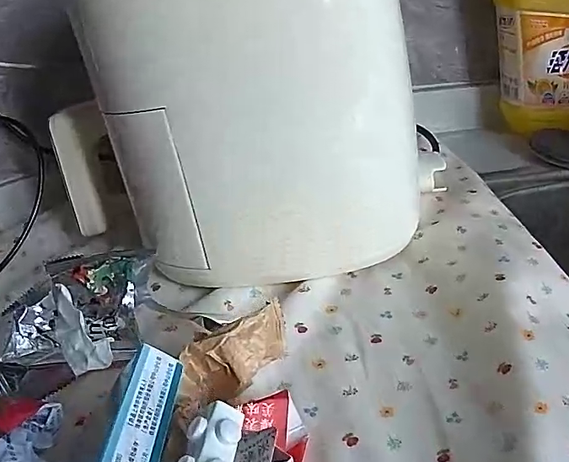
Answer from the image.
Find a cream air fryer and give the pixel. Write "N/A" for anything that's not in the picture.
(244,88)
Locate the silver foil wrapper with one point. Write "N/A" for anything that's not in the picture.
(29,331)
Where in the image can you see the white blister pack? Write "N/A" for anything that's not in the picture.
(211,455)
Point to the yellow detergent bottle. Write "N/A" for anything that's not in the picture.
(552,29)
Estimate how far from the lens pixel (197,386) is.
255 mm
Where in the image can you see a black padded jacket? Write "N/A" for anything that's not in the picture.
N/A
